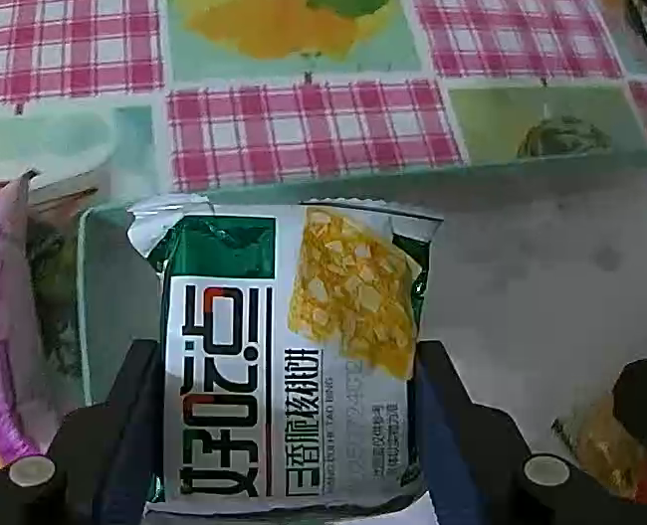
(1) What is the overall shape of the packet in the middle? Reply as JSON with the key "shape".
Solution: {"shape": "rectangular"}
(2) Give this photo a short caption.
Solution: Snack packet between gripper fingers
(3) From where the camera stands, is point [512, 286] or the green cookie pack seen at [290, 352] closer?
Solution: green cookie pack seen at [290, 352]
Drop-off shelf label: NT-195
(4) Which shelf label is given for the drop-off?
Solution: NT-195
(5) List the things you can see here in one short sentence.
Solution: There is a white and green snack packet between two dark gripper fingers, a patterned table cover, part of a pink item on the left and part of another item on the right.
